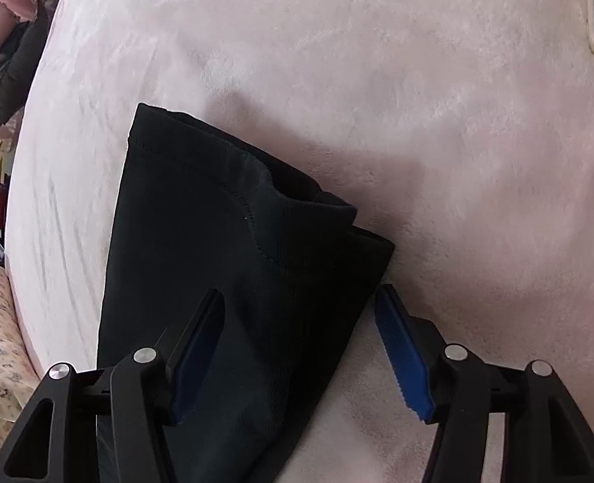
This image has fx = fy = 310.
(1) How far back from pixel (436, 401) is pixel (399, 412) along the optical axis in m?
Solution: 0.041
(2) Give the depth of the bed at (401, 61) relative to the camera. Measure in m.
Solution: 0.100
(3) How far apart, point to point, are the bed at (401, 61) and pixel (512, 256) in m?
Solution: 0.082
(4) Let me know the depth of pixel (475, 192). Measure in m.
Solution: 0.089
